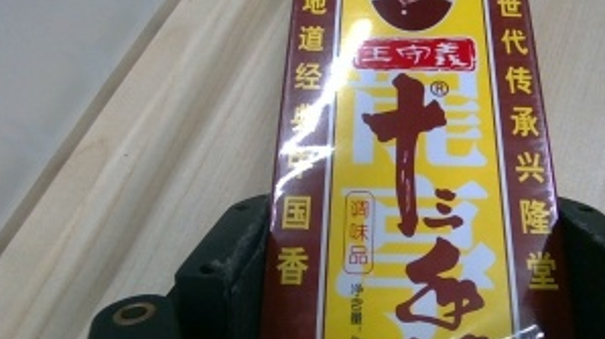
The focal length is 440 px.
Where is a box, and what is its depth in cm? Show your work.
Position in the image: (415, 281)
Opposite edges: (277, 167), (551, 167)
Span in the image = 551 - 277 = 274 px
Actual span ~ 5.1 cm
Distance from the camera = focal length * actual span / span in the image = 440 * 5.1 / 274 = 8.2 cm
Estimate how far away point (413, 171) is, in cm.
8.2
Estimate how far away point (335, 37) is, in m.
0.09
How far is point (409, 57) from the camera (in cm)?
9.1
